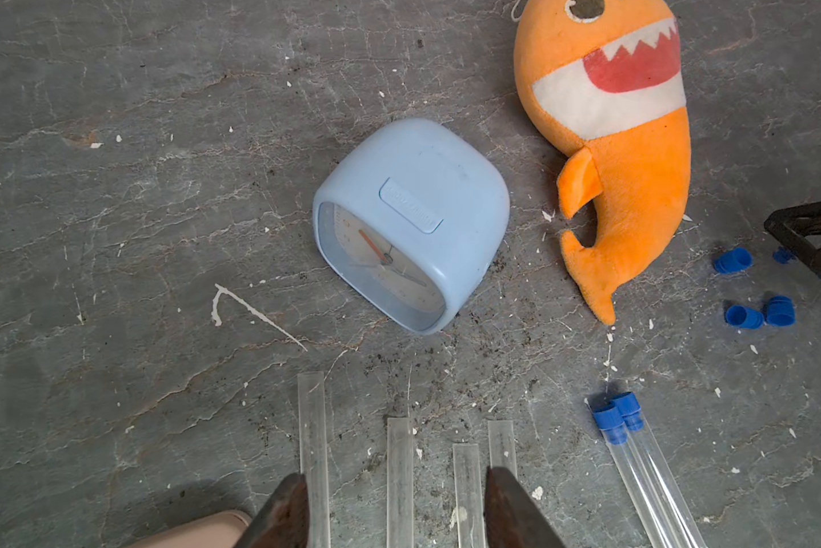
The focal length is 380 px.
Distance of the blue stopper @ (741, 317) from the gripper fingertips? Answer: approx 32.0cm
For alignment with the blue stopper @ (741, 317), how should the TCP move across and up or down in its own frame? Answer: 25.7cm to the right and 6.5cm down
